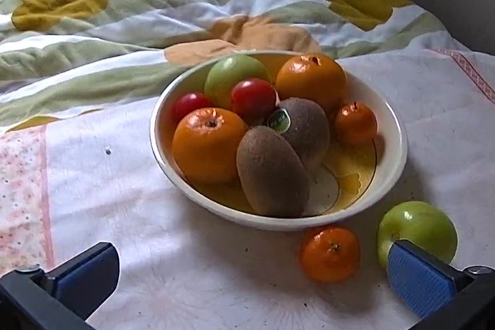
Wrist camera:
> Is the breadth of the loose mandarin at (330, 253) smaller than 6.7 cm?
yes
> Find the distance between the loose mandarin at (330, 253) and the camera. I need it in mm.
around 257 mm
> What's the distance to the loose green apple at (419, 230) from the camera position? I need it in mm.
around 253 mm
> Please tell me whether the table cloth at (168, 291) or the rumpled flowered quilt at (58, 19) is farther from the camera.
the rumpled flowered quilt
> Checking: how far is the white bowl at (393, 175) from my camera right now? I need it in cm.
around 29.8 cm
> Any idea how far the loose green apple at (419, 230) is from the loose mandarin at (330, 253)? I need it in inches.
around 2.3 in
